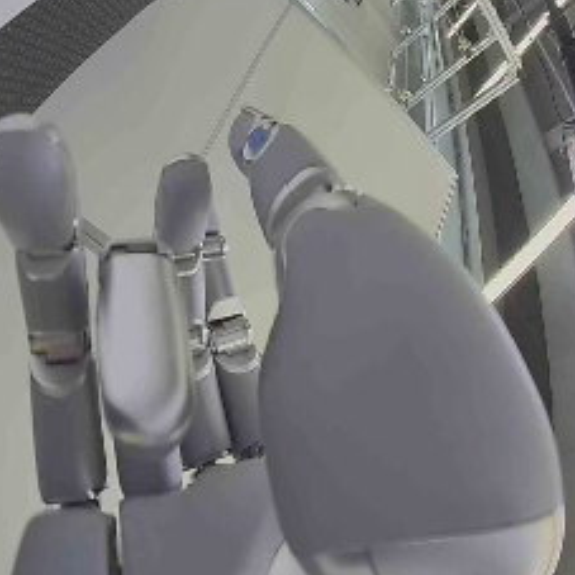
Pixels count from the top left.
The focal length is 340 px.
> Which is further off, the surface at [350, 82] or the surface at [6, 333]?
The surface at [350, 82]
> Report the depth value at the surface at [224, 56]. A rough figure will do. Say it as you would aloud.
One hundred twenty-two centimetres
> The surface at [350, 82] is how far from the surface at [100, 186]? A rough figure will do. Say it as you would aloud.
One hundred six centimetres
> Out of the surface at [561, 163] and the surface at [49, 112], which is closer in?
The surface at [49, 112]
> Camera-to-surface at [110, 219] range? A rough figure will do. Say it as you would aloud.
One hundred eleven centimetres
> the depth at the surface at [100, 186]? A rough figure will do. Say it as you would aloud.
One hundred seven centimetres
> Measure the straight-line distance from the surface at [49, 112] to the surface at [224, 56]. A rough figure will do. Say it as you would aloud.
Sixty-eight centimetres
